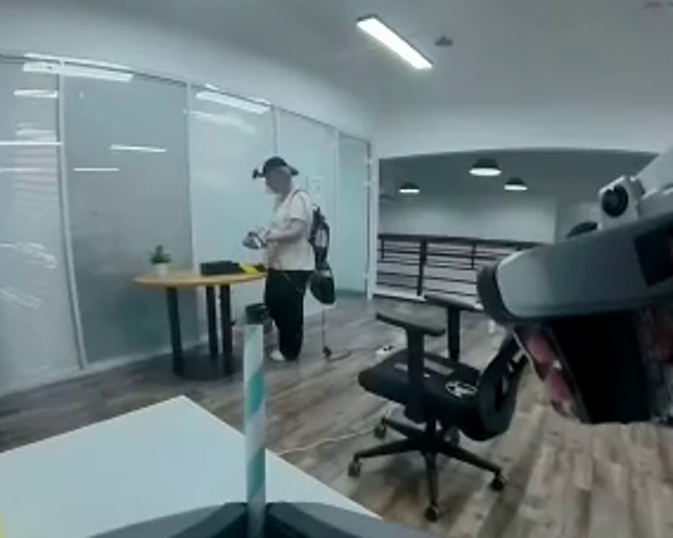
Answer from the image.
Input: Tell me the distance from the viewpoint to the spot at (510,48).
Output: 3.9 m
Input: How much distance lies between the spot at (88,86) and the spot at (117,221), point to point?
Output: 1.0 m
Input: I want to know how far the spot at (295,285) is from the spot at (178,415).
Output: 2.0 m
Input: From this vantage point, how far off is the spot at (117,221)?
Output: 2.2 m
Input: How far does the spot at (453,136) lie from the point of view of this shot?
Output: 4.4 m
